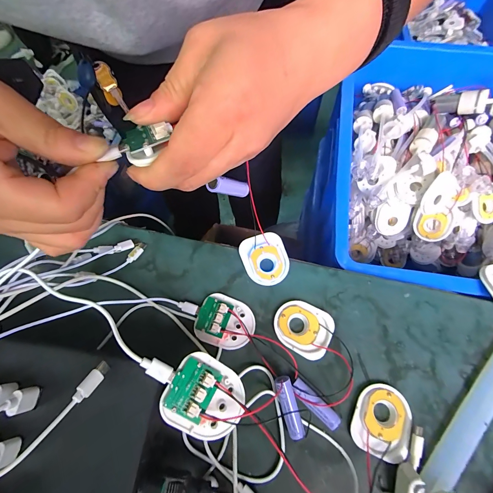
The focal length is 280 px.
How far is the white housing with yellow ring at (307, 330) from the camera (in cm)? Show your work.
Opposite edges: (275, 315), (330, 342)
Physical size ≈ 6.2 cm
Size in pixels = √((330 − 275)² + (342 − 315)²) = 61 px
Distance = focal length × physical size / size in pixels = 280 × 6.2 / 61 = 28.5 cm
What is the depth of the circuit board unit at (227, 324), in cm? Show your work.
Opposite edges: (198, 311), (254, 333)
Physical size ≈ 6.0 cm
Size in pixels = √((254 − 198)² + (333 − 311)²) = 60 px
Distance = focal length × physical size / size in pixels = 280 × 6.0 / 60 = 28.0 cm
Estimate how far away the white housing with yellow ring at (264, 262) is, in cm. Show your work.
Opposite edges: (255, 235), (275, 285)
Physical size ≈ 5.9 cm
Size in pixels = √((275 − 255)² + (285 − 235)²) = 54 px
Distance = focal length × physical size / size in pixels = 280 × 5.9 / 54 = 30.6 cm
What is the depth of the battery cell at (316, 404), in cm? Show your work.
Opposite edges: (293, 383), (338, 426)
Physical size ≈ 5.7 cm
Size in pixels = √((338 − 293)² + (426 − 383)²) = 62 px
Distance = focal length × physical size / size in pixels = 280 × 5.7 / 62 = 25.7 cm
